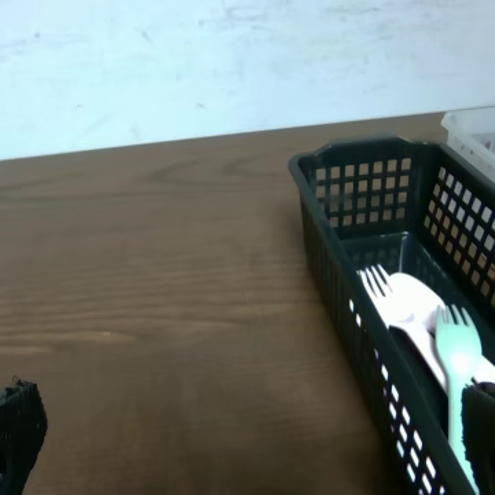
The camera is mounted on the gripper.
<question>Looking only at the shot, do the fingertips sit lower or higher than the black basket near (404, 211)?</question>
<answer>lower</answer>
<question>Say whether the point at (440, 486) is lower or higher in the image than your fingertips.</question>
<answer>lower</answer>
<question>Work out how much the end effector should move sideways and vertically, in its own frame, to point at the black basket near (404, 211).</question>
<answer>right: 139 mm, down: 70 mm</answer>
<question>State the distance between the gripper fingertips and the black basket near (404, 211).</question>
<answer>approximately 332 mm</answer>
